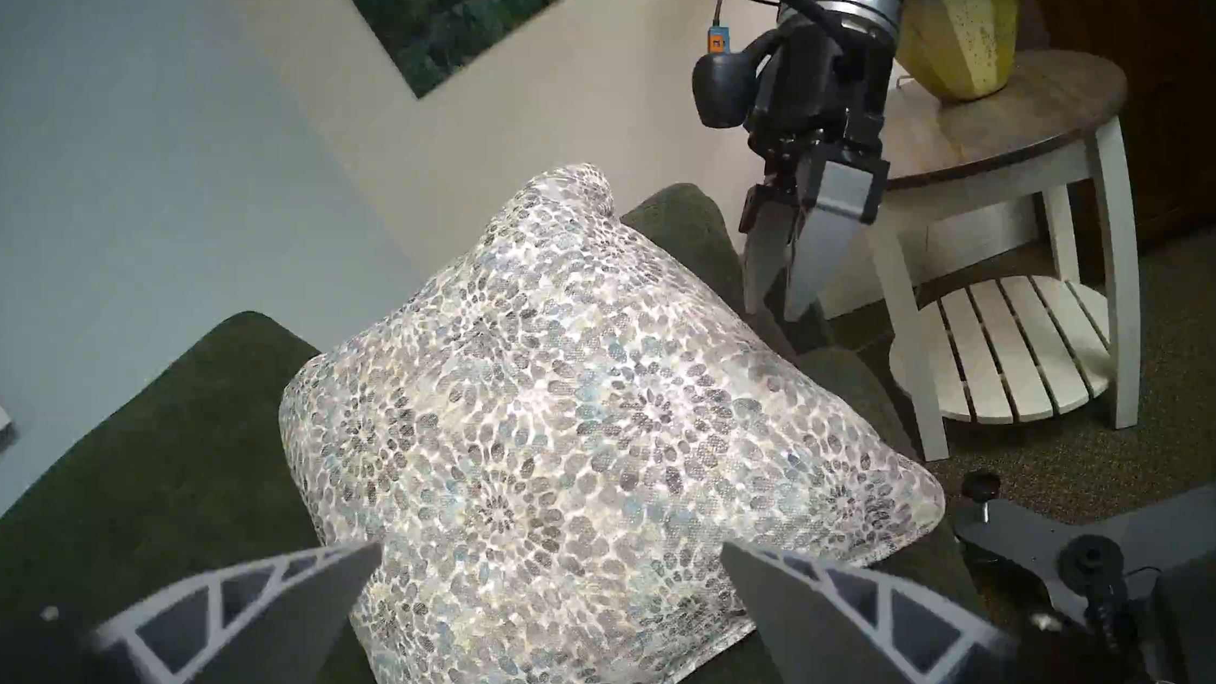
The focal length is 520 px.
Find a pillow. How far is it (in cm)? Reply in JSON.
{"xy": [530, 467], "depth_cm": 34.3}
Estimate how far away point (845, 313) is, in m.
1.537
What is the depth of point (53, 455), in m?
0.709
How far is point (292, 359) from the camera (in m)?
0.737
